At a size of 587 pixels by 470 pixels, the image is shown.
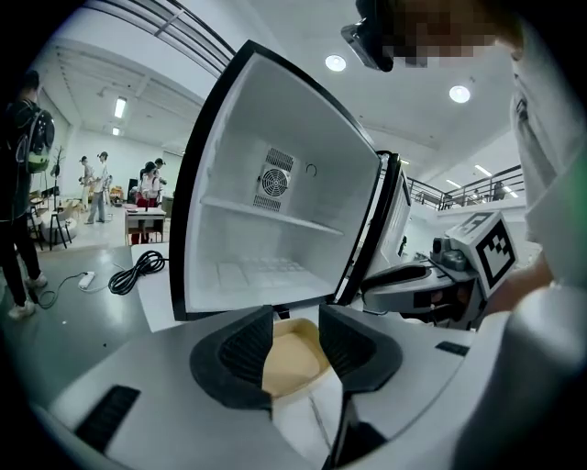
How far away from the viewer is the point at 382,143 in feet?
13.223

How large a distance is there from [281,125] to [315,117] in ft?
0.337

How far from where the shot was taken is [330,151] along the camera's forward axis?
1.217 feet

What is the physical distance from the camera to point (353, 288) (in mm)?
365

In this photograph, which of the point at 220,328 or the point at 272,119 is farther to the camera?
the point at 272,119

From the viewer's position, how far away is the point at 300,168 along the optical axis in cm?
43.1

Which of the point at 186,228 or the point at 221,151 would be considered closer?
the point at 186,228

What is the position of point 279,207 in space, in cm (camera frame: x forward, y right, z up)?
(43.6, -5.4, 9.6)

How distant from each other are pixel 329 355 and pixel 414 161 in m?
6.488

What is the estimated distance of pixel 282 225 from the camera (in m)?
0.466

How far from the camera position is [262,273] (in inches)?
14.71

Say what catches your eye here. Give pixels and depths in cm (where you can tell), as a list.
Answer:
- black cable (138,271)
- power strip (84,279)
- mini fridge (274,240): 46.9 cm

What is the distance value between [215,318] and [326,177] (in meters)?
0.502

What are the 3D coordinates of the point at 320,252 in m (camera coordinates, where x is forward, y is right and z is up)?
(0.454, 0.082, -0.053)

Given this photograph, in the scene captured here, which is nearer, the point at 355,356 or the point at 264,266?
the point at 355,356

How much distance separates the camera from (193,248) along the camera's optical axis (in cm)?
16.6

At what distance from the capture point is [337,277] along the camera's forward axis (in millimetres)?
399

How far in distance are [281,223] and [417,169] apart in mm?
6567
